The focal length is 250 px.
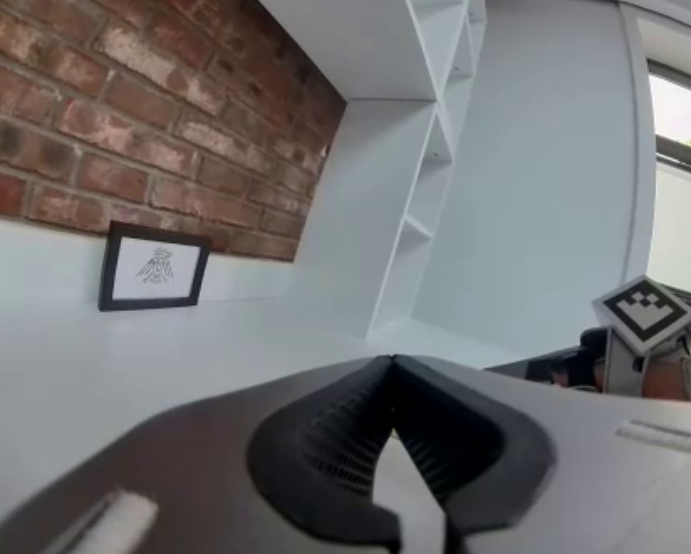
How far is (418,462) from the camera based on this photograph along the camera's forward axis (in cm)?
9.6

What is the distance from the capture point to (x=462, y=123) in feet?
2.15

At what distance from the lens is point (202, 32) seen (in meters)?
0.28

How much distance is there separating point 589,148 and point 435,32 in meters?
0.87

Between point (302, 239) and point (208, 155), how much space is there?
0.863 ft

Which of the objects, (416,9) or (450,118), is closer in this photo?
(416,9)

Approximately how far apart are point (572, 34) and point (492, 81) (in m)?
0.62

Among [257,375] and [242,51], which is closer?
[257,375]

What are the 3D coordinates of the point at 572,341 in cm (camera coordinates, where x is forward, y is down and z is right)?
(73.9, 29.0, 85.3)

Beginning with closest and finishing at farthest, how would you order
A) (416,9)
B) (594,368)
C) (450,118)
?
(594,368), (416,9), (450,118)

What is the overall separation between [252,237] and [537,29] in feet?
5.62

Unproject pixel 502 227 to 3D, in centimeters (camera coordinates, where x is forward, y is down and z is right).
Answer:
(86.7, -18.5, 62.1)

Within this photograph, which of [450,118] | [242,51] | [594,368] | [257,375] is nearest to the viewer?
[594,368]

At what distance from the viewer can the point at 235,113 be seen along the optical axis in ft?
1.36

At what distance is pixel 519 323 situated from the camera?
842 mm

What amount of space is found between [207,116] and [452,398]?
521 mm

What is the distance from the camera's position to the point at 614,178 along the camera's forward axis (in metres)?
0.62

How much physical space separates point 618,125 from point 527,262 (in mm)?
799

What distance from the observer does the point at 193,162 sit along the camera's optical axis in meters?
0.40

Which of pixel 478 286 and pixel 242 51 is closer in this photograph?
pixel 242 51

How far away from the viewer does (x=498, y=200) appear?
2.851 feet

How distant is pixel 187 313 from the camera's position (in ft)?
1.22

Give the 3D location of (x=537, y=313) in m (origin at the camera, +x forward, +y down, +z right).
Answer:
(0.808, 0.166, 0.727)
